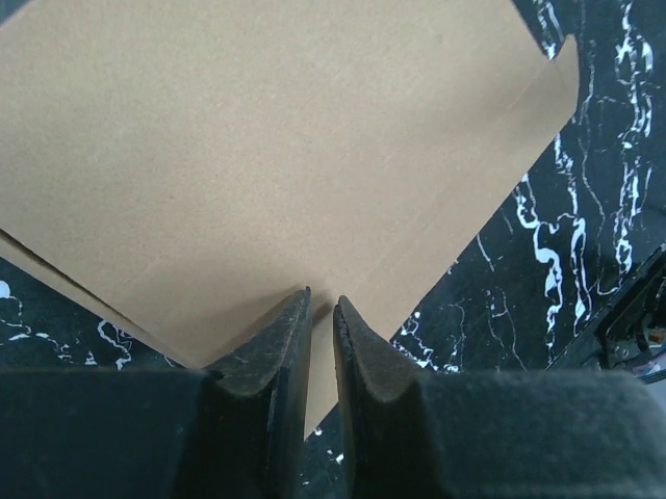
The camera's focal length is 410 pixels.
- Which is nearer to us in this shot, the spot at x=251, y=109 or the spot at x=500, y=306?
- the spot at x=251, y=109
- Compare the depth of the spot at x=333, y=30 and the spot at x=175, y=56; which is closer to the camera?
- the spot at x=175, y=56
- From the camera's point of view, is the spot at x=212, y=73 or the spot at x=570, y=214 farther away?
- the spot at x=570, y=214
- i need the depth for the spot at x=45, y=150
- approximately 0.117 metres
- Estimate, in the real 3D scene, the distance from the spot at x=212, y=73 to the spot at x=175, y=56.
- approximately 0.012 metres
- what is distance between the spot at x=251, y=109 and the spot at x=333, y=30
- approximately 0.045 metres
